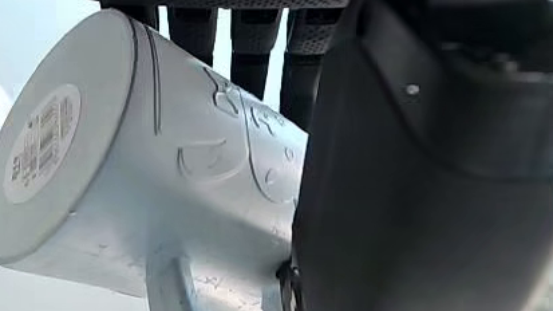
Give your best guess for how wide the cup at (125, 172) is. 2 inches.
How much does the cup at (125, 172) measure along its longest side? 3 inches.
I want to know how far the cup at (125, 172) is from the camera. 3 inches.
